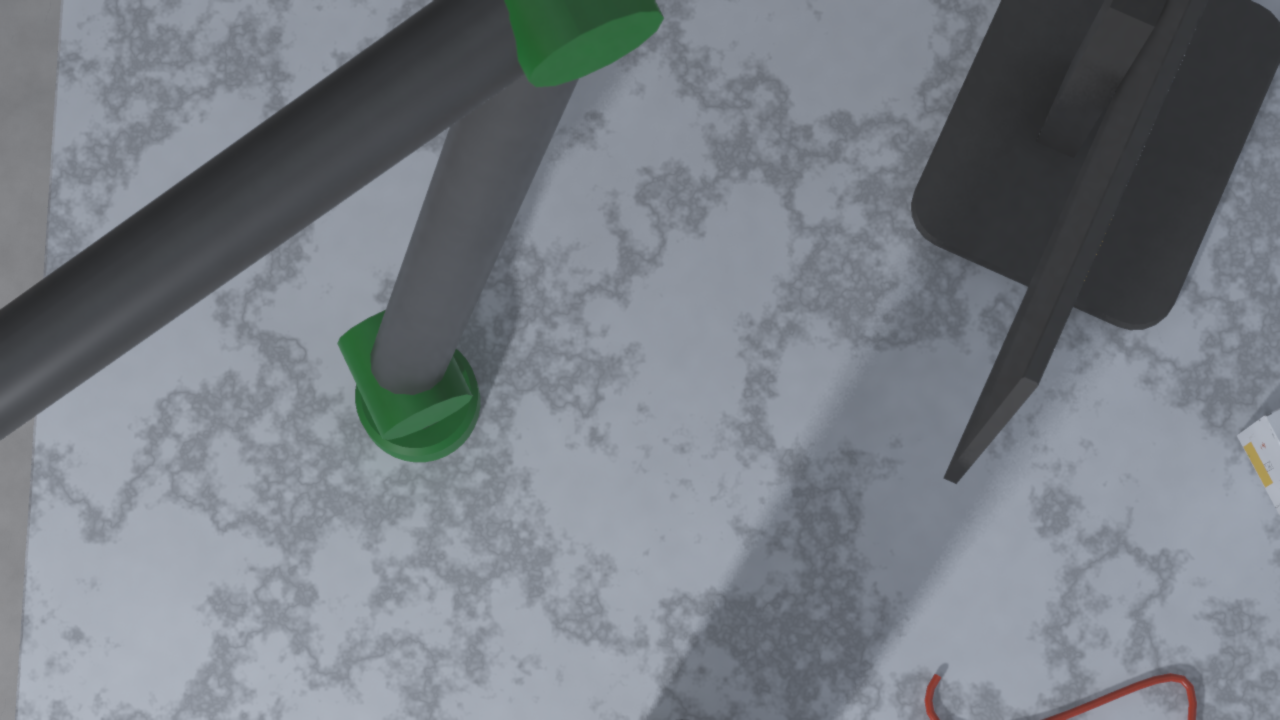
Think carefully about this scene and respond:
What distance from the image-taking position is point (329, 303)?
1.70m

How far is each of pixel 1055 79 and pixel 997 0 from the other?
0.207 ft

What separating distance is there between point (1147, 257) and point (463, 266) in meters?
0.54

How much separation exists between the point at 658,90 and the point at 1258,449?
1.373 ft

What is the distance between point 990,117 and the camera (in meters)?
1.71

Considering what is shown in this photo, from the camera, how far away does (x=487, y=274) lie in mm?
1354

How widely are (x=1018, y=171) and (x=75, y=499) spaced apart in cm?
59.8

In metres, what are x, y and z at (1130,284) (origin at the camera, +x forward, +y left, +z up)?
(1.690, -0.294, 0.045)

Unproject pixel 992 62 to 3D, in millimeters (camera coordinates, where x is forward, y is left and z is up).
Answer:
(1714, -214, 181)

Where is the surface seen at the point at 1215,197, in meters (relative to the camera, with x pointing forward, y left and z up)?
(1.699, -0.347, 0.098)

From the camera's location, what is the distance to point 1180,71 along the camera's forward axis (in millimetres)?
1713

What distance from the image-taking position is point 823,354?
5.551ft

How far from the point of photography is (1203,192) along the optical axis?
170.0 cm

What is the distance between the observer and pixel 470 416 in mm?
1652

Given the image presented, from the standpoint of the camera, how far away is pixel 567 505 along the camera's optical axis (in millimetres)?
1675

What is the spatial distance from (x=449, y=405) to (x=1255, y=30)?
553mm

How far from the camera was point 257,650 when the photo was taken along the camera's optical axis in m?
1.66

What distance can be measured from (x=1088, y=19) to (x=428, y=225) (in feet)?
1.91
